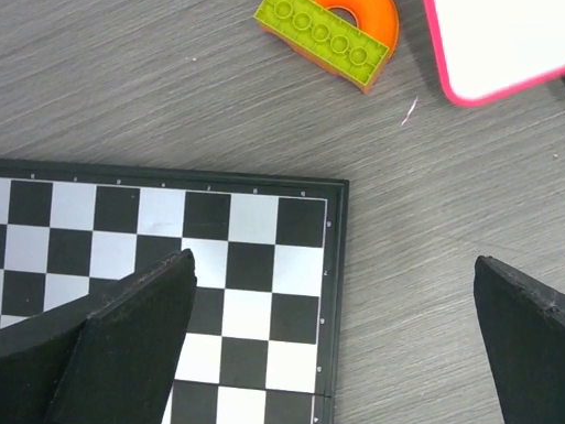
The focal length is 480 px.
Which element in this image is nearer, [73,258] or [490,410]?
[490,410]

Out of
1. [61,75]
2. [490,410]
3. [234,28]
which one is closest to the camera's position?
[490,410]

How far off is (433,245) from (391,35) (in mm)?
160

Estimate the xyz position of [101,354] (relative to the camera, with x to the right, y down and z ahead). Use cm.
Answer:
(-3.4, 2.7, 9.6)

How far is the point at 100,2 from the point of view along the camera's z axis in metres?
0.406

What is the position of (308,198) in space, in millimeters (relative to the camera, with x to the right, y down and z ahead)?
(20, -10, 350)

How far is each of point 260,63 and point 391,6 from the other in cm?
11.0

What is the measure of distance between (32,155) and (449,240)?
345mm

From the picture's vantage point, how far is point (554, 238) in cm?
33.2

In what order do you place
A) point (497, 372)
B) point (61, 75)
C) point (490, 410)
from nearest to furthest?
point (497, 372)
point (490, 410)
point (61, 75)

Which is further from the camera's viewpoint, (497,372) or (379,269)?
(379,269)

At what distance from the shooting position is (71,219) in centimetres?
38.7

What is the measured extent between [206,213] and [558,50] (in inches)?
10.83

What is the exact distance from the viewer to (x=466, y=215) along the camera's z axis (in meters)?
0.346

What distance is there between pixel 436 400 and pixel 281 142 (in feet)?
0.757

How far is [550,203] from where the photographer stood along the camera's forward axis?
1.093ft

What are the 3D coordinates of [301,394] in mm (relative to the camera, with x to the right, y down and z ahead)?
(15, 134, 350)

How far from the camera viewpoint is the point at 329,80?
367 mm

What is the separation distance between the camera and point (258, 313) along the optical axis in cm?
35.6

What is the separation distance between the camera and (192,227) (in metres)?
0.367

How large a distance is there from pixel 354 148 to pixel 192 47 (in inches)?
6.04

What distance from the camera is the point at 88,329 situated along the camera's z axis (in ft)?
0.302

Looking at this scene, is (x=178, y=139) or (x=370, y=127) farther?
(x=178, y=139)
